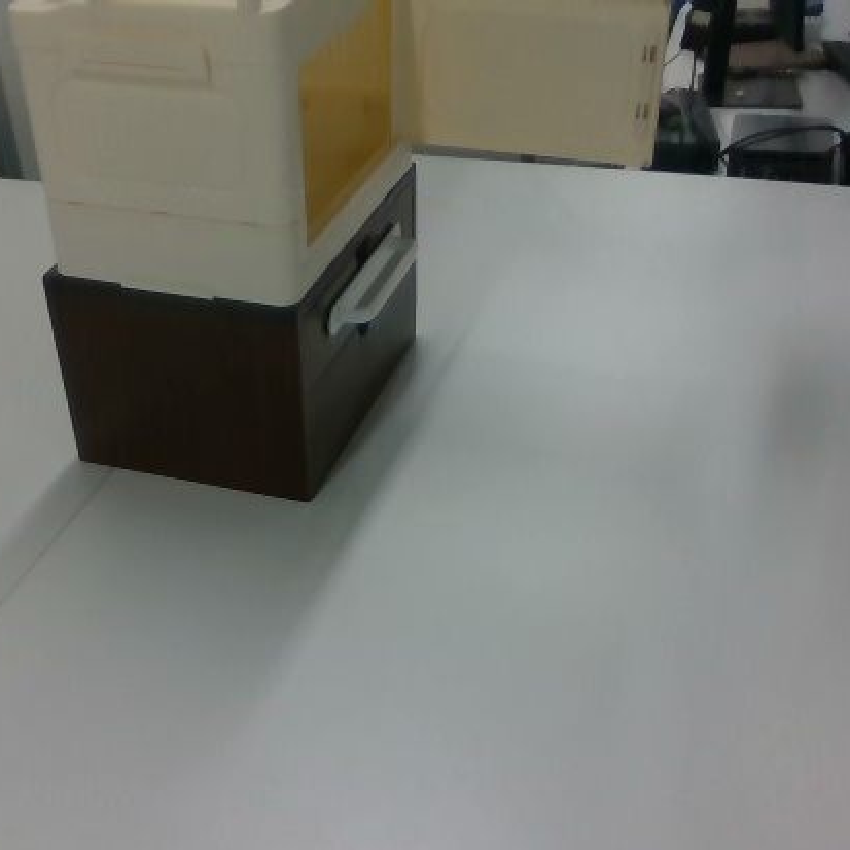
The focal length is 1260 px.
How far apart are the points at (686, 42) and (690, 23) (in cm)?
1.6
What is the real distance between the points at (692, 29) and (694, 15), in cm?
1.2
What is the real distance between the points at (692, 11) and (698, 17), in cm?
0.9
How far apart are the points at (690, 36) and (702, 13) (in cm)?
2.2
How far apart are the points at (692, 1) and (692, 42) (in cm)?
4.3
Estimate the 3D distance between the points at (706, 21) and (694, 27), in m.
0.012
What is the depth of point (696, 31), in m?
1.130
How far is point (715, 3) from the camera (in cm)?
109.6
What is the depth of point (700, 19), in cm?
112.9
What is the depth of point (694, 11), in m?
1.121
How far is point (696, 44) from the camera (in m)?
1.135
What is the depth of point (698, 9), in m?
1.117
